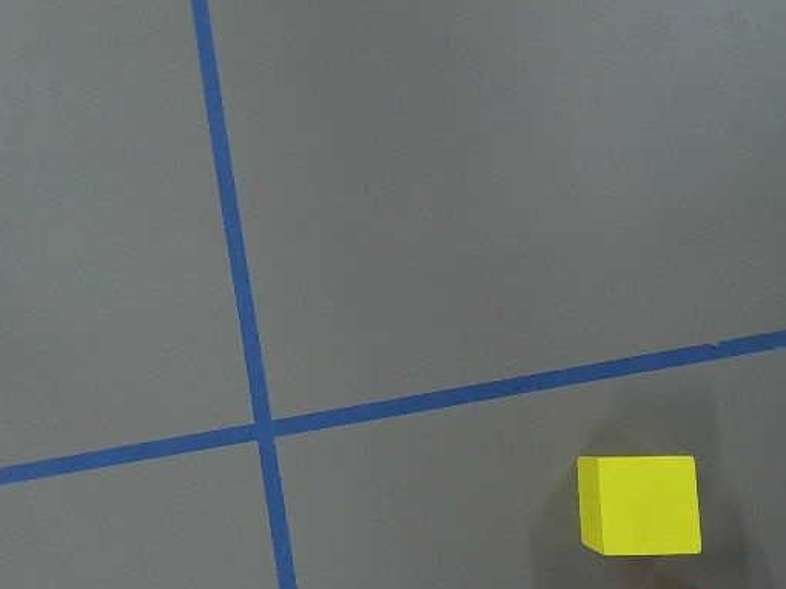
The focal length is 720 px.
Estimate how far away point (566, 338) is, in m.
0.42
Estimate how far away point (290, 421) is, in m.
0.42
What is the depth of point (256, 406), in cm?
42.3
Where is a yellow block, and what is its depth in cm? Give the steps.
Pixel: (638, 501)
Edge pixels: (639, 457), (639, 554)
Size in the image = 554 - 457 = 97 px
Real size: about 4.8 cm
Distance from the camera = focal length * real size / size in the image = 720 * 4.8 / 97 = 35.6 cm
